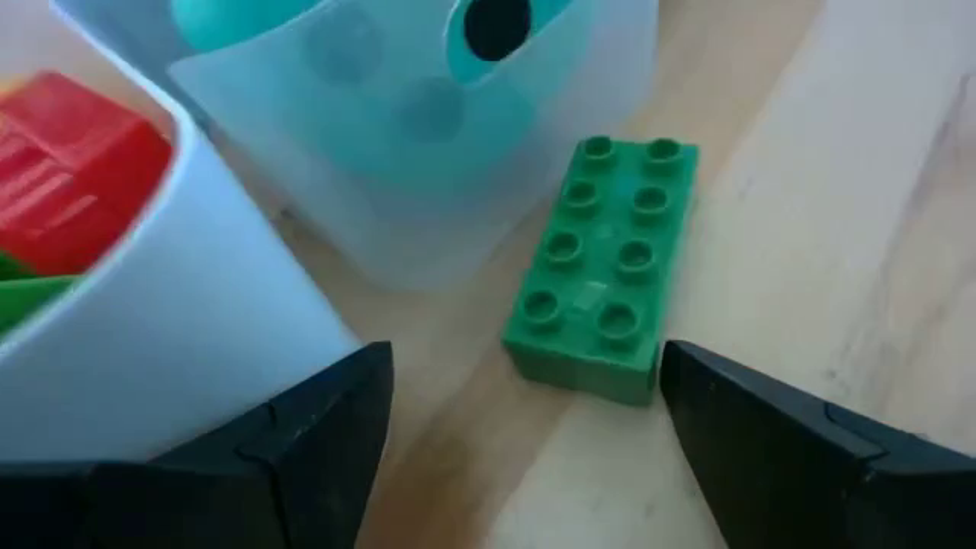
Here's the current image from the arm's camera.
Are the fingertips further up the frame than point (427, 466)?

Yes.

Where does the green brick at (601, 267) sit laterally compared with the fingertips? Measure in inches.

0.6 inches right.

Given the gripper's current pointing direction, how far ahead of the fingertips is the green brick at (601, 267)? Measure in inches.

0.3 inches.

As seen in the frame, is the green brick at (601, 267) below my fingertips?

No.

